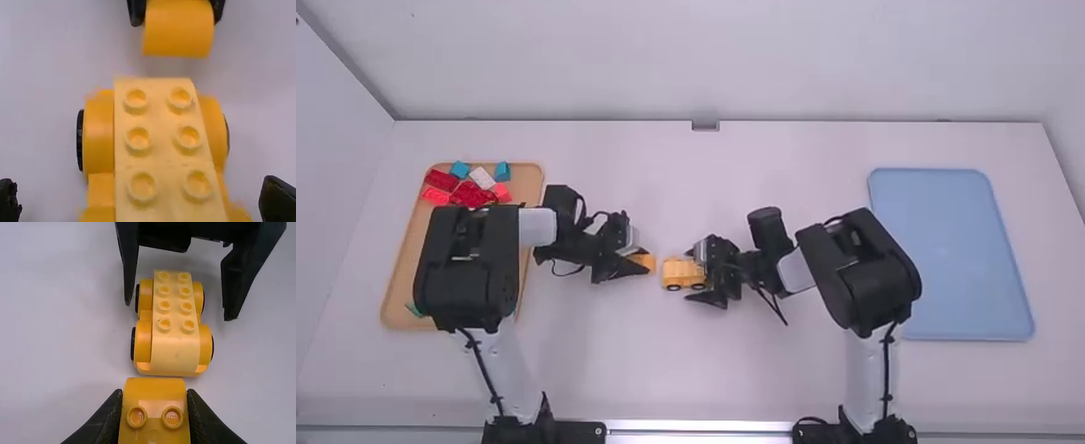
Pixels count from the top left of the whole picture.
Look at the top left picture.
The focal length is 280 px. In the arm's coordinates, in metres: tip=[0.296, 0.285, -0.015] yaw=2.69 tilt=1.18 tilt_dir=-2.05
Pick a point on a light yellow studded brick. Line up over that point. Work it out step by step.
Light yellow studded brick: pixel (159, 159)
Going straight down, the gripper lands at: (138, 194)
Offset right in the picture: about 0.006 m
Offset up in the picture: about 0.005 m
Picture right, in the arm's axes = (cos(yaw), sin(yaw)) = (cos(2.69), sin(2.69)) = (-0.900, 0.436)
Picture up, in the arm's axes = (-sin(yaw), cos(yaw)) = (-0.436, -0.900)
Move = offset right * picture right + offset up * picture up = 0.006 * (-0.900, 0.436) + 0.005 * (-0.436, -0.900) = (-0.008, -0.002) m
Goal = tip + move = (0.296, 0.285) + (-0.008, -0.002) = (0.288, 0.283) m
Length of the move = sqrt((-0.008)^2 + (-0.002)^2) = 0.008 m
Lined up already (within 0.02 m)? 0.008 < 0.02, so yes
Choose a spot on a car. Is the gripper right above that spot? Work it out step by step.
Car: pixel (154, 130)
Going straight down, the gripper lands at: (138, 194)
Offset right in the picture: about 0.004 m
Offset up in the picture: about 0.016 m
Picture right, in the arm's axes = (cos(yaw), sin(yaw)) = (cos(2.69), sin(2.69)) = (-0.900, 0.436)
Picture up, in the arm's axes = (-sin(yaw), cos(yaw)) = (-0.436, -0.900)
Move = offset right * picture right + offset up * picture up = 0.004 * (-0.900, 0.436) + 0.016 * (-0.436, -0.900) = (-0.011, -0.013) m
Goal = tip + move = (0.296, 0.285) + (-0.011, -0.013) = (0.285, 0.272) m
Length of the move = sqrt((-0.011)^2 + (-0.013)^2) = 0.017 m
Lined up (within 0.02 m)? 0.017 < 0.02, so yes
